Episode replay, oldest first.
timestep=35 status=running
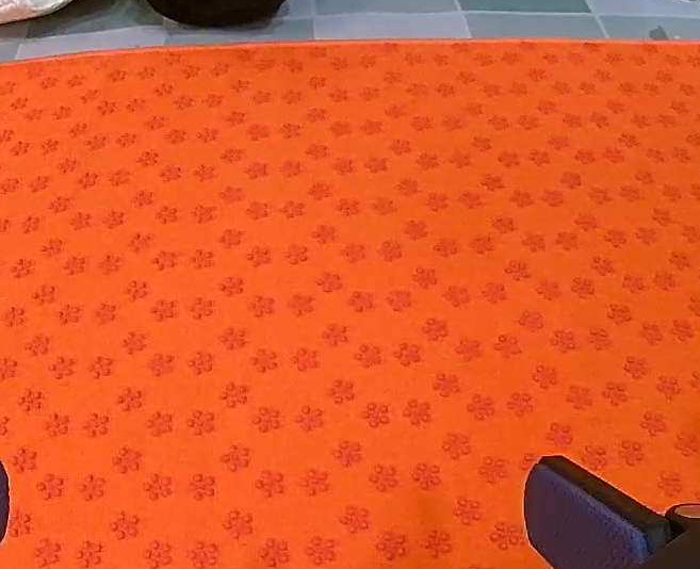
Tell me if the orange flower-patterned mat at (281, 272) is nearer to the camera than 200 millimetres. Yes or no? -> No.
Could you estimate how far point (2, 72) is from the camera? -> 466 millimetres from the camera.
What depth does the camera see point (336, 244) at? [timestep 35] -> 390 millimetres, roughly.
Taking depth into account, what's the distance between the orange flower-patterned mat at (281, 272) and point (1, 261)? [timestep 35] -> It comes to 143 millimetres.
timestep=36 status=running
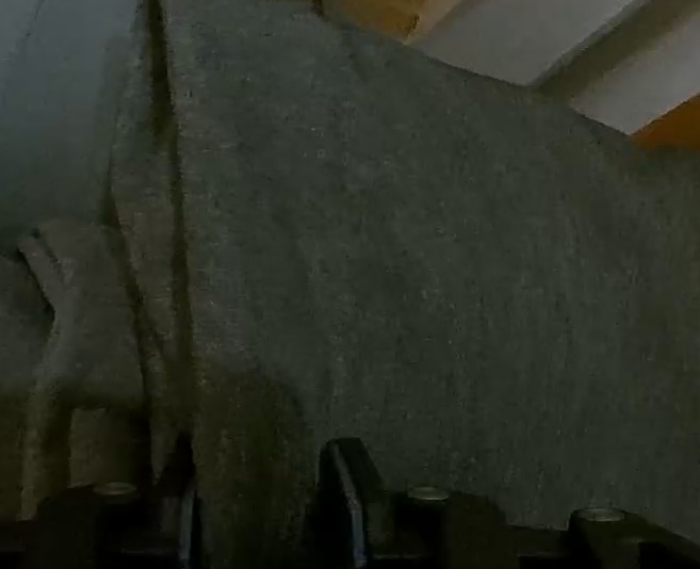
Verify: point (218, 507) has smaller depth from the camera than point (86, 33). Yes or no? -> Yes.
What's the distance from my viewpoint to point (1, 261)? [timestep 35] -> I'd say 376 millimetres.
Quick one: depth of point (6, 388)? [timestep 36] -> I'd estimate 172 millimetres.
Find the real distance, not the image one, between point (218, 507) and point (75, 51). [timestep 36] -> Straight line: 175 millimetres.
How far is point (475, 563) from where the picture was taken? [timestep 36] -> Roughly 86 millimetres.
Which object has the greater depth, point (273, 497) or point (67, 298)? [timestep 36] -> Point (67, 298) is deeper.
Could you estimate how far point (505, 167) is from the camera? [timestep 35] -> I'd say 425 millimetres.
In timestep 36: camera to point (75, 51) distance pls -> Looks like 241 millimetres.
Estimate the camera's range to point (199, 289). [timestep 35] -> The depth is 371 millimetres.
